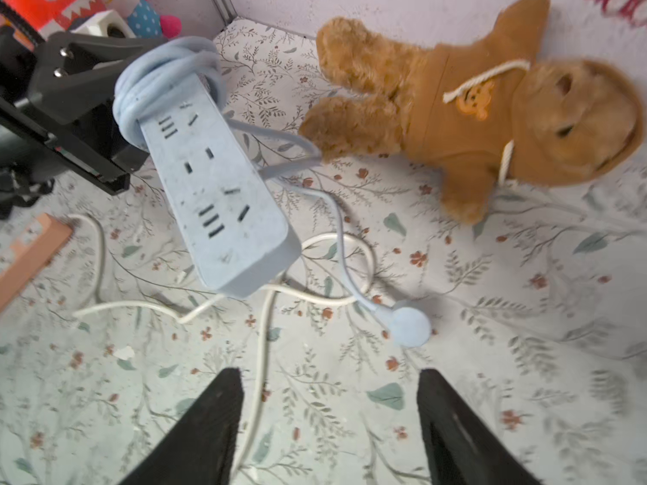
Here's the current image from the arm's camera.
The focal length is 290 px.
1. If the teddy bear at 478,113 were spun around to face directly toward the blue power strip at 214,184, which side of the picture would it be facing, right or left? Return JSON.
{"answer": "left"}
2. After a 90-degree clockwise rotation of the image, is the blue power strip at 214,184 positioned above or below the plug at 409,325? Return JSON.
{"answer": "above"}
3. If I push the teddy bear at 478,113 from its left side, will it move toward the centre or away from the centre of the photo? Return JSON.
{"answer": "away from the centre"}
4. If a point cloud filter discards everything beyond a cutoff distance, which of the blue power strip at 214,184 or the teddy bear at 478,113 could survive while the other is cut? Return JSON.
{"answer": "the blue power strip"}
